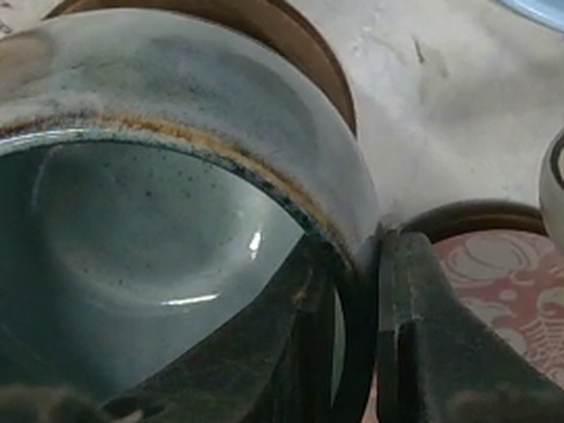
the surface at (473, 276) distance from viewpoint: 20.4 cm.
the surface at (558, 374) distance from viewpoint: 16.5 cm.
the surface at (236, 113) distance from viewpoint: 12.6 cm.
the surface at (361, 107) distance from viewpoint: 22.1 cm.
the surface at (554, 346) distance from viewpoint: 17.3 cm.
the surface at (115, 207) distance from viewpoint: 18.4 cm.
